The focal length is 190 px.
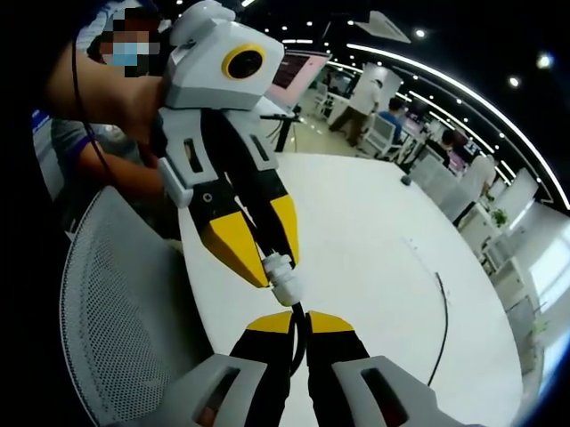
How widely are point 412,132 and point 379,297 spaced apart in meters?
3.45

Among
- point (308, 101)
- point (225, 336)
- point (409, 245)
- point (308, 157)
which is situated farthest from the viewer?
point (308, 101)

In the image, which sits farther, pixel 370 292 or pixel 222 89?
pixel 370 292

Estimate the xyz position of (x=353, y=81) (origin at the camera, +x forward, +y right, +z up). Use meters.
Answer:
(4.170, 1.732, 4.078)

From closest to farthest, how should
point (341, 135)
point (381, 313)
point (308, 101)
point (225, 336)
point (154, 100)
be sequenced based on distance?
point (154, 100)
point (225, 336)
point (381, 313)
point (341, 135)
point (308, 101)

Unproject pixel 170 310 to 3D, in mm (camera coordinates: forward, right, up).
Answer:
(216, -186, -136)

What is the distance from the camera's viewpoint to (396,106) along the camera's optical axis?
2.03 metres

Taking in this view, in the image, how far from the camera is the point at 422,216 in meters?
0.69

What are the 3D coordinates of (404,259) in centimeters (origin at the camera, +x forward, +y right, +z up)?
(45.6, 31.2, -10.7)

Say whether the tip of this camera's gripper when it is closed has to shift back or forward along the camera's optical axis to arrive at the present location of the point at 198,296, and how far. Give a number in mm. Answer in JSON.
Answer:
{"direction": "forward", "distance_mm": 124}

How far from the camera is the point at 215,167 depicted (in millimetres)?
106

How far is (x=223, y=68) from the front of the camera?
0.09 m

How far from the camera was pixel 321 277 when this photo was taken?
1.134 ft

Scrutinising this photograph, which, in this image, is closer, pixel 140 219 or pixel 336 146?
pixel 140 219

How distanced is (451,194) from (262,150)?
4.114 ft

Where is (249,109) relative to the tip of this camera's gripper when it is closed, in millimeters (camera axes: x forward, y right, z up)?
(16, -43, 160)

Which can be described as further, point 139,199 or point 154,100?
point 139,199

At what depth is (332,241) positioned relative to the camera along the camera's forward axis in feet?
1.38

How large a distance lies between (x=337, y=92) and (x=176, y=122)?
578.0 cm

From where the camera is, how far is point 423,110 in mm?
2473

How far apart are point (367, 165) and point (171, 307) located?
918 mm

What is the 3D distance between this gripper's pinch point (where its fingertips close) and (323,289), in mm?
219

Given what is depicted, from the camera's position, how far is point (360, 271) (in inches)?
15.08

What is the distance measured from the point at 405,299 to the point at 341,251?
0.20 meters

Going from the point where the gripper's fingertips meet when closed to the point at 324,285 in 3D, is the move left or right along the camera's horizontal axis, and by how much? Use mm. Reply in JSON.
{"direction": "right", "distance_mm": 54}

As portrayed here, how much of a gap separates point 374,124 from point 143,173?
2961 mm

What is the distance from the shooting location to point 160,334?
0.17m
